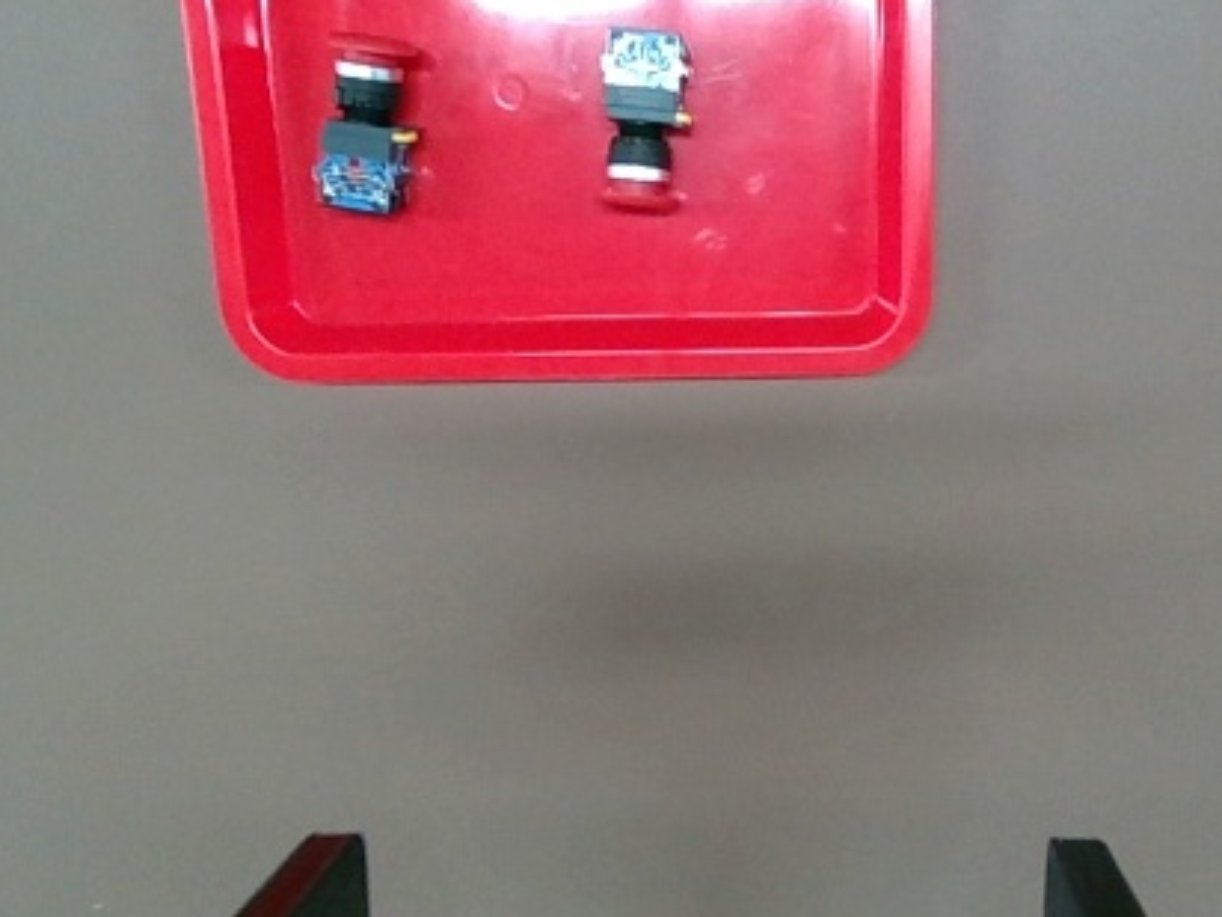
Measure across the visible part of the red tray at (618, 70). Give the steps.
Real size: about 33.3 cm
Opposite edges: (191, 77), (932, 66)
Apparent size = sqrt((932 - 191)^2 + (77 - 66)^2) = 741 px
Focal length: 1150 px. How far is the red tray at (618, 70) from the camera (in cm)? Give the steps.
Distance from the camera = focal length * real size / apparent size = 1150 * 33.3 / 741 = 51.7 cm
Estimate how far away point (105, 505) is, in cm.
58.3
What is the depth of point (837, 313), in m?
0.56
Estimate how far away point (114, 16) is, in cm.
53.0
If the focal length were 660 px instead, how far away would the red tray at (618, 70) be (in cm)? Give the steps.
Distance from the camera = focal length * real size / apparent size = 660 * 33.3 / 741 = 29.7 cm
